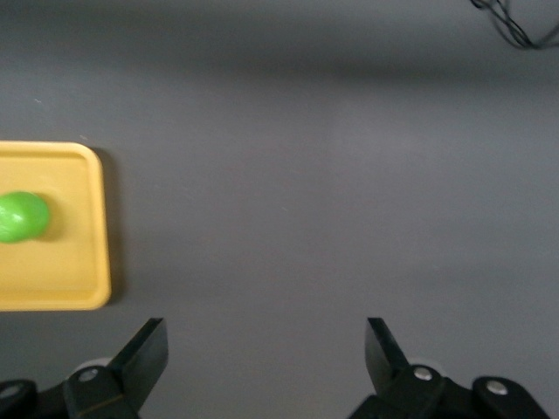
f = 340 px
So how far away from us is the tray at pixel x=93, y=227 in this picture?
55 centimetres
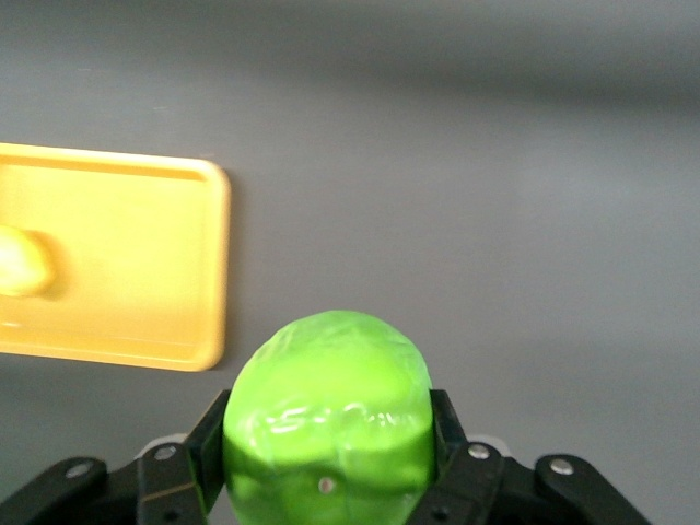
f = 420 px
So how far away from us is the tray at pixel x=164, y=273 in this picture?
54 centimetres
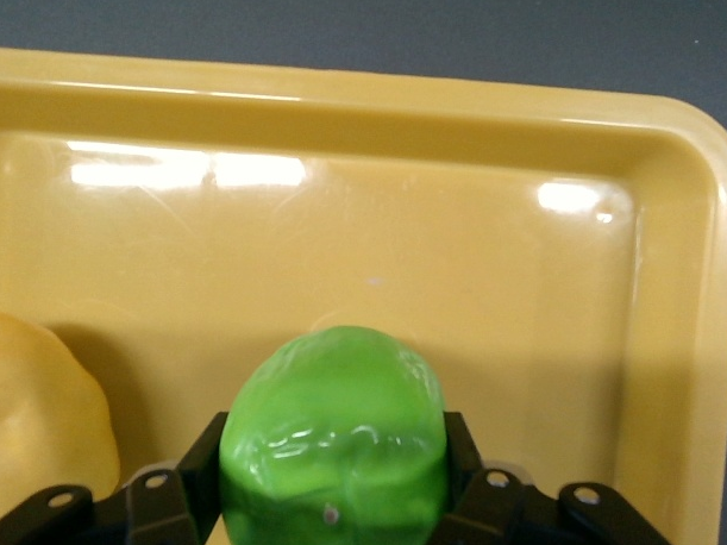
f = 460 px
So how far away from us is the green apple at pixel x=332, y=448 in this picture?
12 centimetres
